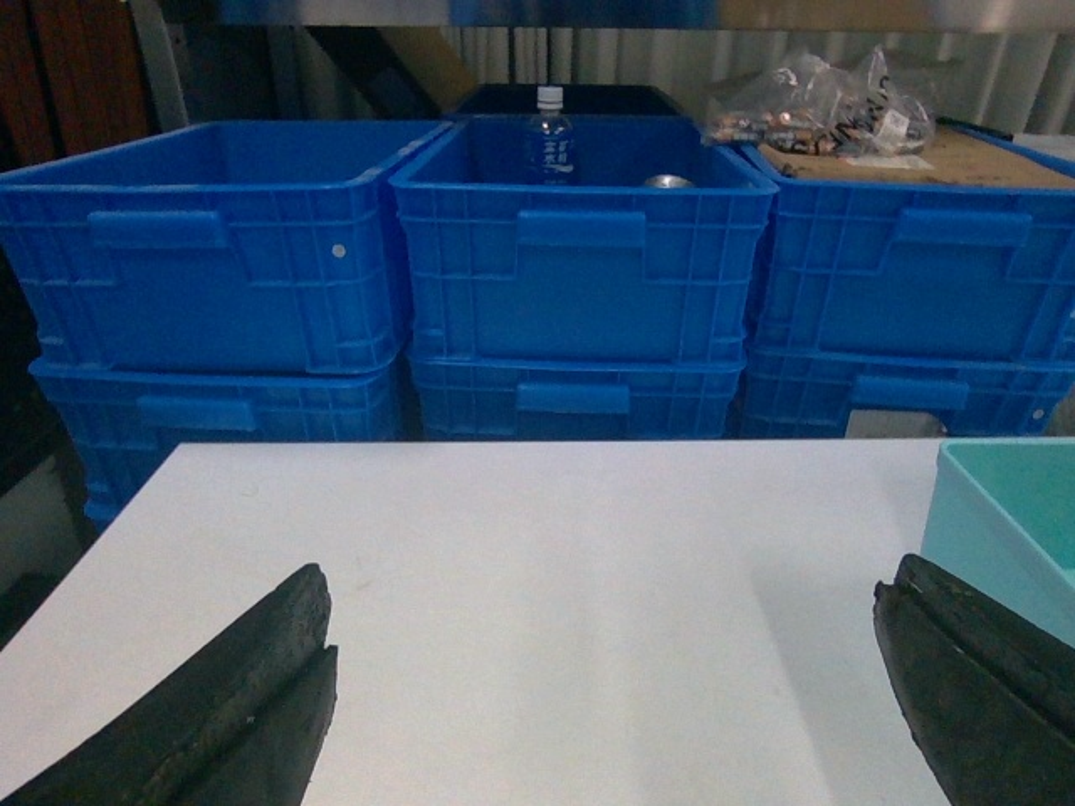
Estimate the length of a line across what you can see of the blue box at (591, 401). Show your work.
True span ~ 29.1 cm
Endpoints: (421, 397), (728, 406)
Span in pixels = sqrt((728 - 421)**2 + (406 - 397)**2) = 307 px
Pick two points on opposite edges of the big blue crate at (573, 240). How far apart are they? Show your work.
True span ~ 29.0 cm
Endpoints: (409, 240), (756, 240)
Span in pixels = 756 - 409 = 347 px
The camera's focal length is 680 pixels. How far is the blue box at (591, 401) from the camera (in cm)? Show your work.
Depth = focal length * true span / span in pixels = 680 * 29.1 / 307 = 64.5 cm
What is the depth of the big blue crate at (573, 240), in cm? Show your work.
Depth = focal length * true span / span in pixels = 680 * 29.0 / 347 = 56.8 cm
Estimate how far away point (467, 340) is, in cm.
61.5
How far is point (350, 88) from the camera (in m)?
1.34
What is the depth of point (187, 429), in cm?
60.6
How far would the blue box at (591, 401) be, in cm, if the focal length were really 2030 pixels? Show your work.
Depth = focal length * true span / span in pixels = 2030 * 29.1 / 307 = 192.4 cm
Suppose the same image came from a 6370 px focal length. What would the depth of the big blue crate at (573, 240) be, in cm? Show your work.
Depth = focal length * true span / span in pixels = 6370 * 29.0 / 347 = 532.4 cm
